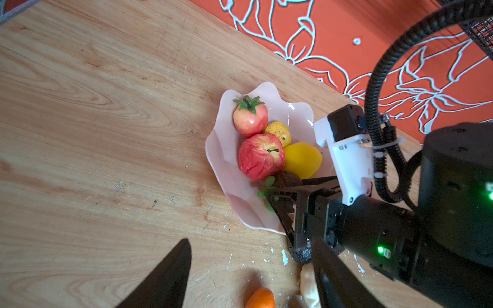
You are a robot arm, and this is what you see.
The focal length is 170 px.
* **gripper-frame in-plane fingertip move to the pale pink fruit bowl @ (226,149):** 3.6 centimetres left; 3.6 centimetres down
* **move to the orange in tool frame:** 1.5 centimetres right; 16.5 centimetres down; 5.1 centimetres forward
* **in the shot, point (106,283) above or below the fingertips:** below
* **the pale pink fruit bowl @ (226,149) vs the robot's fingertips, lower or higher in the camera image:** higher
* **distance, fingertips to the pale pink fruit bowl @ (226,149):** 18.9 centimetres
